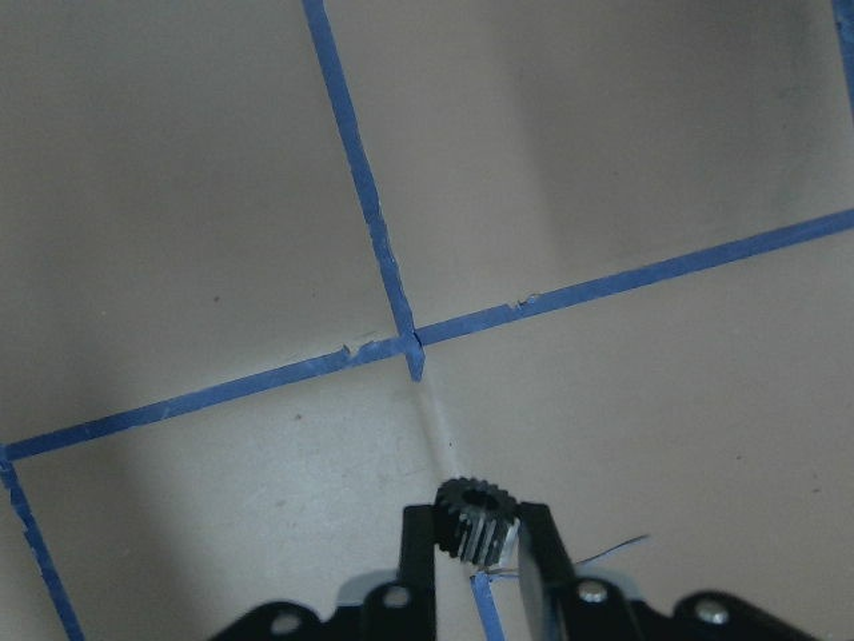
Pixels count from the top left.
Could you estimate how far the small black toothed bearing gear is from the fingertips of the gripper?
0.6 inches.
